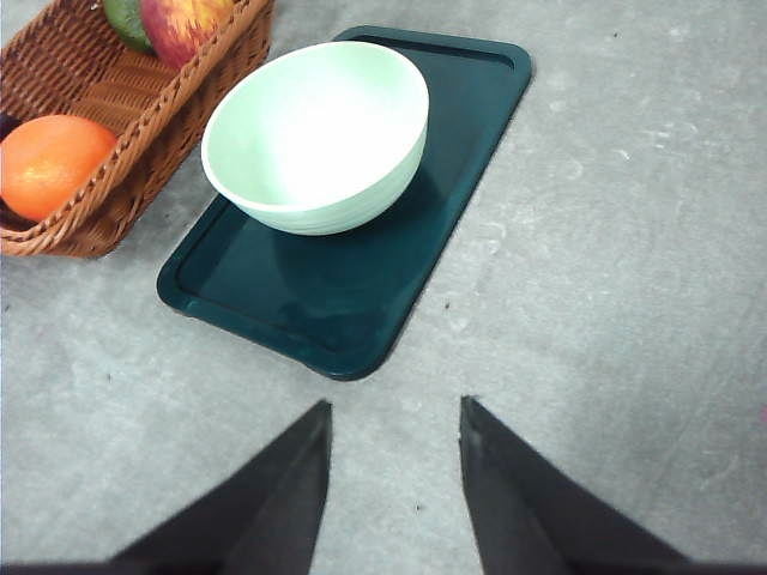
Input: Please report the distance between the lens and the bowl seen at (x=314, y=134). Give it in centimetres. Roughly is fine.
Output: ~36 centimetres
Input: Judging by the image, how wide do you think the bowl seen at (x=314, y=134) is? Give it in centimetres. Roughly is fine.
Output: ~13 centimetres
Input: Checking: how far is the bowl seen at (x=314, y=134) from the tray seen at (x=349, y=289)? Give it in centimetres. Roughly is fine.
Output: ~12 centimetres
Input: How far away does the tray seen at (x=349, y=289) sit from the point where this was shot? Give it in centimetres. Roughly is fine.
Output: ~32 centimetres
